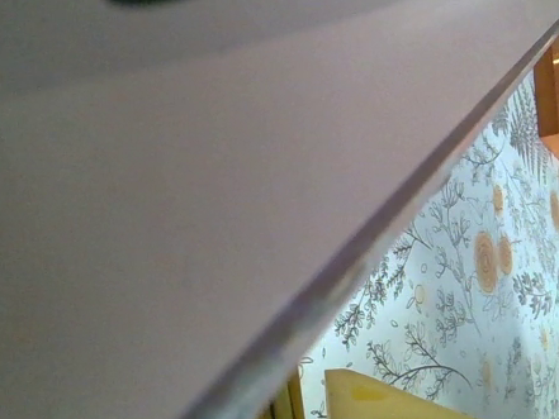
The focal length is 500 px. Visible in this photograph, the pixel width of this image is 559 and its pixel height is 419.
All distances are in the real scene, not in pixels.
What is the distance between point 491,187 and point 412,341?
15.5cm

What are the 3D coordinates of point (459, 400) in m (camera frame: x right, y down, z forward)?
(0.093, 0.099, 0.250)

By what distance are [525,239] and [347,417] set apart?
13.92 inches

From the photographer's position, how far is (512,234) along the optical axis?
35.3cm

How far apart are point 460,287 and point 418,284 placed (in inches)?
2.00

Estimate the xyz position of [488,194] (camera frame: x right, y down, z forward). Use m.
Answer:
(0.138, -0.010, 0.321)

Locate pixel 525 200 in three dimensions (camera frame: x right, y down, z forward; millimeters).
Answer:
(197, -7, 387)

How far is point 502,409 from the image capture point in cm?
29.6

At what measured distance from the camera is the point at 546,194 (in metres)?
0.447

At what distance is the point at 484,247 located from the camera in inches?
11.92

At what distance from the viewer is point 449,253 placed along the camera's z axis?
260 millimetres

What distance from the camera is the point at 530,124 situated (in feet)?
1.410

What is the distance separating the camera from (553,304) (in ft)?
1.382

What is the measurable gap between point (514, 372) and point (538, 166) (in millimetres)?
200

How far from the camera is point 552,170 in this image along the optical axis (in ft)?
1.563

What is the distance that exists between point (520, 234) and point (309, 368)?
270 millimetres

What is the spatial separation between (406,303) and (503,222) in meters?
0.159

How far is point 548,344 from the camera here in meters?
0.392
